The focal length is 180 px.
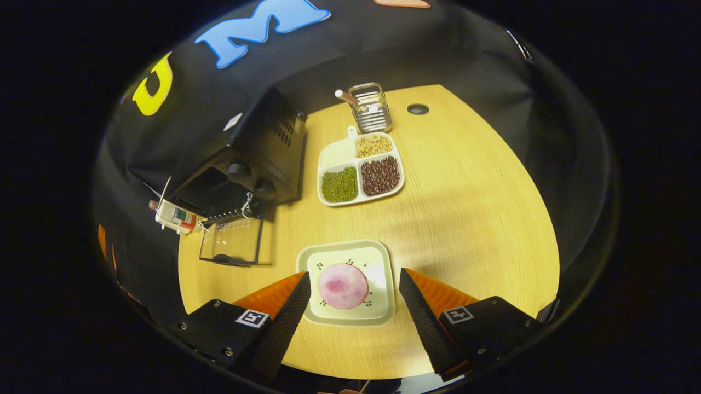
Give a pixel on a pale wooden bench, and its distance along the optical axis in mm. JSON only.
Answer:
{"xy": [471, 219], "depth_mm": 223}

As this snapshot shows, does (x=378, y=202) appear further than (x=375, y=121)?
No

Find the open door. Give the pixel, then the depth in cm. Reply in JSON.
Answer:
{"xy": [235, 246], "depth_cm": 35.6}

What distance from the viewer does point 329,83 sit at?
0.385m

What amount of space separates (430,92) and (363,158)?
354 millimetres

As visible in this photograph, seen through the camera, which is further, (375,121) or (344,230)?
(375,121)

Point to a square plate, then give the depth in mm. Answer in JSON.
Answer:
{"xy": [384, 262], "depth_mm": 237}

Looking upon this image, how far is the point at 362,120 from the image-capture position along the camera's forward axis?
340mm

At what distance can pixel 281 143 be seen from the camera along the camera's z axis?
1.003ft

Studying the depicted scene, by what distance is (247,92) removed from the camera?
1.136ft

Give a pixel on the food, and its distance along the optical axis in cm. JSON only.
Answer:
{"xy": [343, 286], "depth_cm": 22.9}

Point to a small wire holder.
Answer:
(371, 106)

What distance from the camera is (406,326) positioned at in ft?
0.593

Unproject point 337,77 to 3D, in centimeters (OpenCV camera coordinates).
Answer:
(-4.0, -38.3, 36.9)

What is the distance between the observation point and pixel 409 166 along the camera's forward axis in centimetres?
30.2

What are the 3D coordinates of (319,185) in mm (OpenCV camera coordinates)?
(-62, -32, 323)

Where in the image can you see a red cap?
(153,205)

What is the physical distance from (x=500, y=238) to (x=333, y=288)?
0.885 ft

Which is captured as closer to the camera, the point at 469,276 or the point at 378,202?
the point at 469,276

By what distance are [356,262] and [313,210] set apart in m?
0.137

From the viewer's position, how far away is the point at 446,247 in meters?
0.220

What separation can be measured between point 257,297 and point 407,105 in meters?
0.512

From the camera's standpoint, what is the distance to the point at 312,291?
24.7 cm
